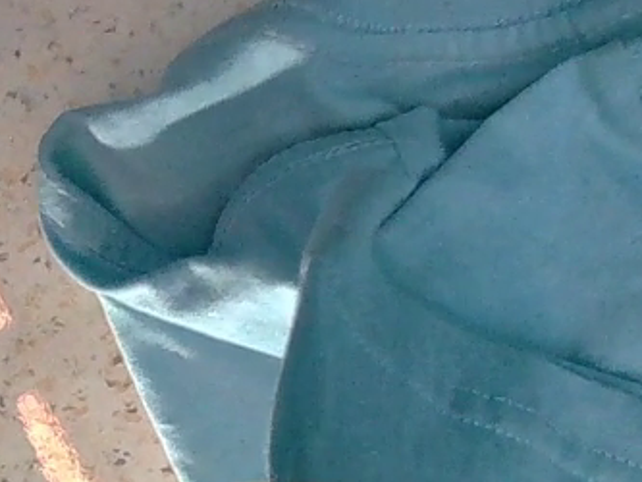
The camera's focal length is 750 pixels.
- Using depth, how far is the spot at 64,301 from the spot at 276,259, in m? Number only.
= 0.054
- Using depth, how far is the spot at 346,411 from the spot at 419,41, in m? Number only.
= 0.080
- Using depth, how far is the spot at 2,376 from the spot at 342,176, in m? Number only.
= 0.092
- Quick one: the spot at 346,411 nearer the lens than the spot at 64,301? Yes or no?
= yes
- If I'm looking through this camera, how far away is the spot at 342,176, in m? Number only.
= 0.159
